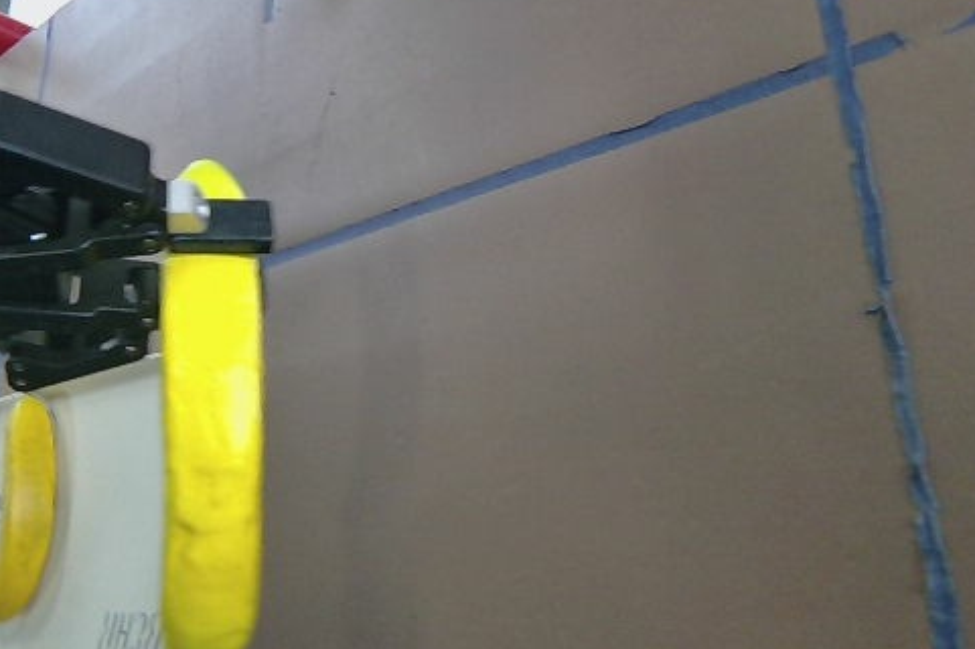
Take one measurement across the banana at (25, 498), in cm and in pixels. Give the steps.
Physical size ~ 17.6 cm
Opposite edges: (0, 621), (45, 405)
Apparent size = sqrt((45 - 0)**2 + (621 - 405)**2) = 221 px
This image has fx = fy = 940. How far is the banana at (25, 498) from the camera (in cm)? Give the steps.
Distance from the camera = focal length * physical size / apparent size = 940 * 17.6 / 221 = 74.9 cm
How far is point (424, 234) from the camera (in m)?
0.560
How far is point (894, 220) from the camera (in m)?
0.374
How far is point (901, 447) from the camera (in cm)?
35.1
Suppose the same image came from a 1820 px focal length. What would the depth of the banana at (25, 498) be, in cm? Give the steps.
Distance from the camera = focal length * physical size / apparent size = 1820 * 17.6 / 221 = 144.9 cm
